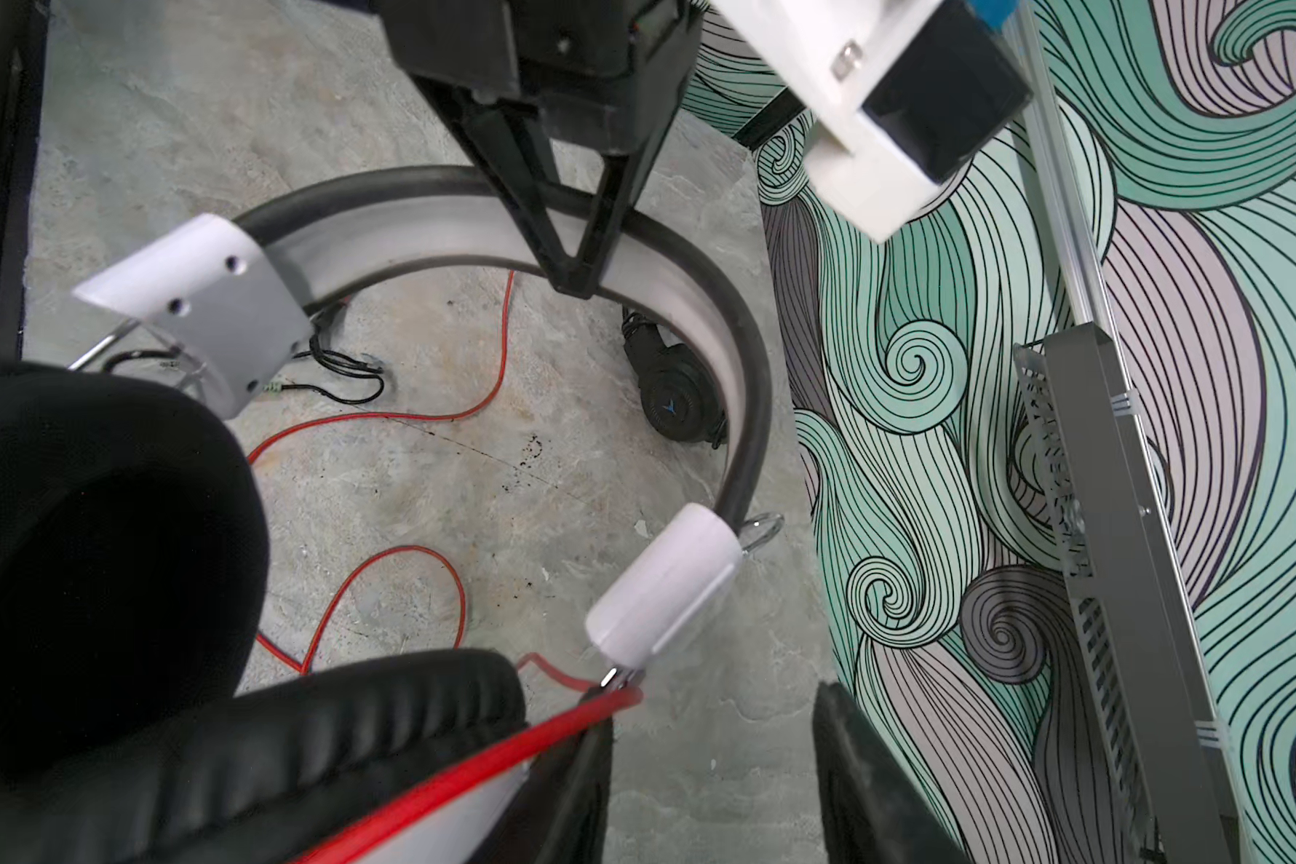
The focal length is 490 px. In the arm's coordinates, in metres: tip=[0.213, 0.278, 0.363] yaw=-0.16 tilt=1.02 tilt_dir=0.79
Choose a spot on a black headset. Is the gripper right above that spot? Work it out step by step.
Black headset: pixel (675, 394)
Where the gripper would land: (348, 627)
Error right in the picture ≈ 0.232 m
Error up in the picture ≈ 0.205 m
Picture right, in the arm's axes = (cos(yaw), sin(yaw)) = (cos(-0.16), sin(-0.16)) = (0.987, -0.159)
Picture up, in the arm's axes = (-sin(yaw), cos(yaw)) = (0.159, 0.987)
Move = error right × picture right + error up × picture up = 0.232 × (0.987, -0.159) + 0.205 × (0.159, 0.987) = (0.262, 0.165) m
New position = tip + move = (0.213, 0.278) + (0.262, 0.165) = (0.475, 0.443) m
Length of the move = √(0.262² + 0.165²) = 0.310 m
Lined up (within 0.02 m)? 0.310 ≥ 0.02, so no
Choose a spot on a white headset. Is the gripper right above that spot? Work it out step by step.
White headset: pixel (668, 583)
Where the gripper would land: (348, 627)
Error right in the picture ≈ -0.003 m
Error up in the picture ≈ 0.022 m
Picture right, in the arm's axes = (cos(yaw), sin(yaw)) = (cos(-0.16), sin(-0.16)) = (0.987, -0.159)
Picture up, in the arm's axes = (-sin(yaw), cos(yaw)) = (0.159, 0.987)
Move = error right × picture right + error up × picture up = -0.003 × (0.987, -0.159) + 0.022 × (0.159, 0.987) = (0.001, 0.022) m
New position = tip + move = (0.213, 0.278) + (0.001, 0.022) = (0.214, 0.300) m
Length of the move = √(0.001² + 0.022²) = 0.022 m
Lined up (within 0.02 m)? 0.022 ≥ 0.02, so no
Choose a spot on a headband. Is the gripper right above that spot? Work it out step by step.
Headband: pixel (742, 394)
Where the gripper would land: (348, 627)
Error right in the picture ≈ 0.028 m
Error up in the picture ≈ 0.072 m
Picture right, in the arm's axes = (cos(yaw), sin(yaw)) = (cos(-0.16), sin(-0.16)) = (0.987, -0.159)
Picture up, in the arm's axes = (-sin(yaw), cos(yaw)) = (0.159, 0.987)
Move = error right × picture right + error up × picture up = 0.028 × (0.987, -0.159) + 0.072 × (0.159, 0.987) = (0.039, 0.067) m
New position = tip + move = (0.213, 0.278) + (0.039, 0.067) = (0.252, 0.345) m
Length of the move = √(0.039² + 0.067²) = 0.078 m
Lined up (within 0.02 m)? 0.078 ≥ 0.02, so no
